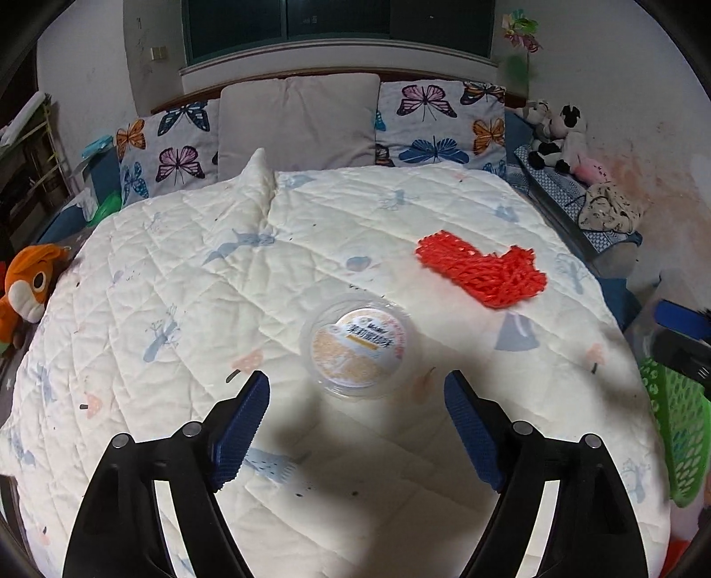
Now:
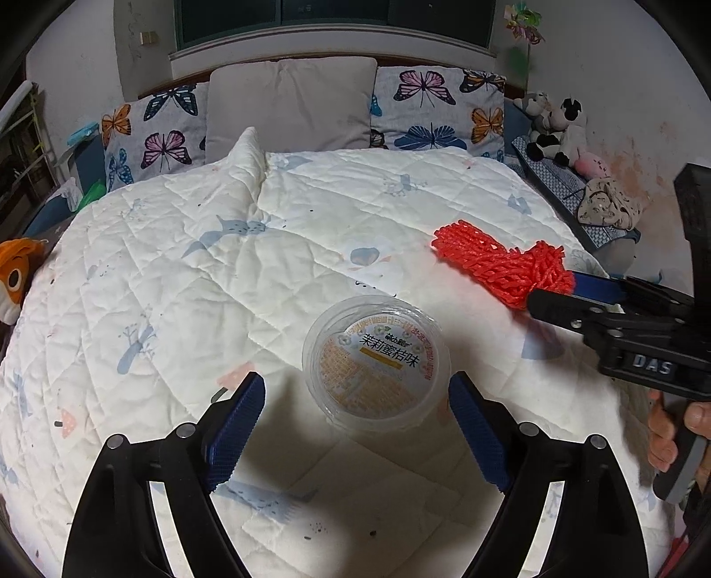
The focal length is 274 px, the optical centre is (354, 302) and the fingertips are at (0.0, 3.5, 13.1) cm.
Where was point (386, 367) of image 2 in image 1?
[366, 349]
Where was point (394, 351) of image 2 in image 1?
[374, 337]
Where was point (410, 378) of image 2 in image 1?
[384, 357]
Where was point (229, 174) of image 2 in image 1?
[242, 192]
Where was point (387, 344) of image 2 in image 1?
[368, 332]
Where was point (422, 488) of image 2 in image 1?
[400, 456]
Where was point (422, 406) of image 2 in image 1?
[393, 379]
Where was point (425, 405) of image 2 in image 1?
[395, 379]
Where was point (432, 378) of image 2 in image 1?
[402, 357]
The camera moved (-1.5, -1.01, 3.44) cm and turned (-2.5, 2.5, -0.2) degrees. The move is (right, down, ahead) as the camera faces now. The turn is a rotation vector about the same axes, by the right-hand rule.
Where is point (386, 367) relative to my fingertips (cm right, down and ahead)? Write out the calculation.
Match in image 1: (366, 349)
Lens distortion: small
Without the rotation = (366, 349) rotated by (2.5, -2.5, 0.2) degrees = (354, 337)
Shift in x = 354 - 386 = -32 px
Pixels from centre = 354 - 354 = 0 px
Depth = (focal length · move right - pixels from centre · move ahead) / shift = (274 · (-1.5) - 0 · 3.44) / (-32) = (-411 - 0) / (-32) = -411 / (-32) = 12.8 cm
Right of the camera = (x - centre x) · depth / focal length = (386 - 354) · 12.8 / 274 = 1.5 cm
Down from the camera = (y - centre y) · depth / focal length = (367 - 302) · 12.8 / 274 = 3.0 cm
Offset = (right, down, depth) - fingertips = (1.5, 3.0, 12.8) - (0.0, 3.5, 13.1) = (1.5, -0.5, -0.3) cm
Is that point where the fingertips would close? yes
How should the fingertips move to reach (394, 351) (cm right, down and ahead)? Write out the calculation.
Match in image 1: (374, 337)
Lens distortion: small
Without the rotation = (374, 337) rotated by (2.5, -2.5, 0.2) degrees = (362, 325)
Shift in x = 362 - 394 = -32 px
Pixels from centre = 362 - 354 = 8 px
Depth = (focal length · move right - pixels from centre · move ahead) / shift = (274 · (-1.5) - 8 · 3.44) / (-32) = (-411 - 27.52) / (-32) = -438.52 / (-32) = 13.7 cm
Right of the camera = (x - centre x) · depth / focal length = (394 - 354) · 13.7 / 274 = 2.0 cm
Down from the camera = (y - centre y) · depth / focal length = (351 - 302) · 13.7 / 274 = 2.4 cm
Offset = (right, down, depth) - fingertips = (2.0, 2.4, 13.7) - (0.0, 3.5, 13.1) = (2.0, -1.1, 0.6) cm
Is that point where the fingertips would close? maybe
